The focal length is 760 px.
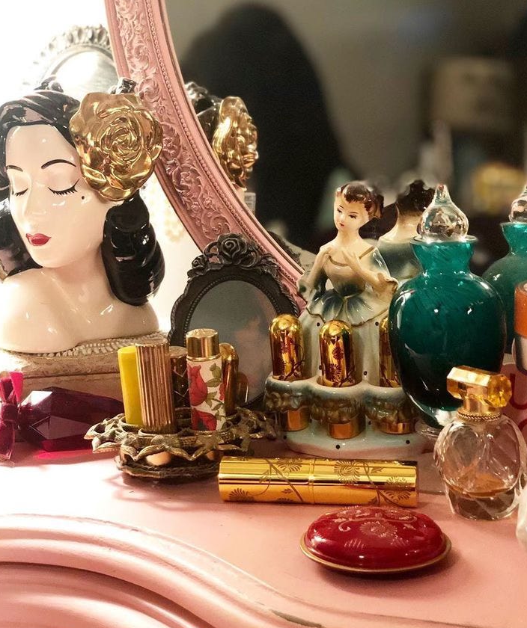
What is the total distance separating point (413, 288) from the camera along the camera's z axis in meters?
0.61

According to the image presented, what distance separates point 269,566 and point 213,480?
16cm

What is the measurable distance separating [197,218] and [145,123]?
0.51 feet

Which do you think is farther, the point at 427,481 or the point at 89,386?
the point at 89,386

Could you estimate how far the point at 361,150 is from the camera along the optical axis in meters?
0.83

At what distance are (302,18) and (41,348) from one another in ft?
1.50

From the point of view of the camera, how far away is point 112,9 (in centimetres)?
91

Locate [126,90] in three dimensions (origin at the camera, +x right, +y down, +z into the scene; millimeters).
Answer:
(-144, -235, 797)

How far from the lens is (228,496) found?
602 millimetres

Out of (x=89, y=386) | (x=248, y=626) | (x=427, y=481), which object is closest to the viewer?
(x=248, y=626)

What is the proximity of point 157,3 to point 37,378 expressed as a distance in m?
0.45

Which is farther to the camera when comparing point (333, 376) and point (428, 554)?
point (333, 376)

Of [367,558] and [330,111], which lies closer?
[367,558]

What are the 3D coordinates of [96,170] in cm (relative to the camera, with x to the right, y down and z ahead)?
(-17, -15, 77)

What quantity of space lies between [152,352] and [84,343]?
0.21m

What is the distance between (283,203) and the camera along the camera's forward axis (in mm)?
875

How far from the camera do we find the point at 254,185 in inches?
35.1

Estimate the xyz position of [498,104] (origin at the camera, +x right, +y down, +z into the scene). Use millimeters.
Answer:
(241, -215, 777)

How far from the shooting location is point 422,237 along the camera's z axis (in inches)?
24.2

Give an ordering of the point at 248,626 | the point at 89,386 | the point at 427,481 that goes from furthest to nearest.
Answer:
1. the point at 89,386
2. the point at 427,481
3. the point at 248,626

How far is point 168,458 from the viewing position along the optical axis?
2.10 ft

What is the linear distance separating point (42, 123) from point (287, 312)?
309mm

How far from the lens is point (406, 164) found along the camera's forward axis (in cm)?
81
